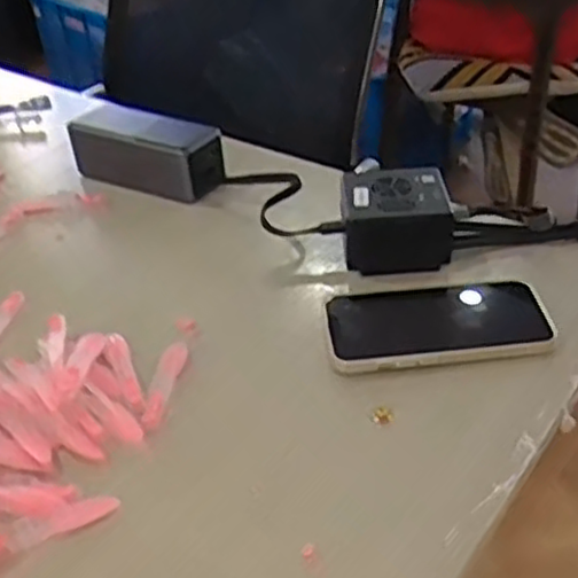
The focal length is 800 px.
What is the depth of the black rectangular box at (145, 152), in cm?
68.4
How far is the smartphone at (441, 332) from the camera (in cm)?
52.6
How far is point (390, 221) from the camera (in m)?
0.57
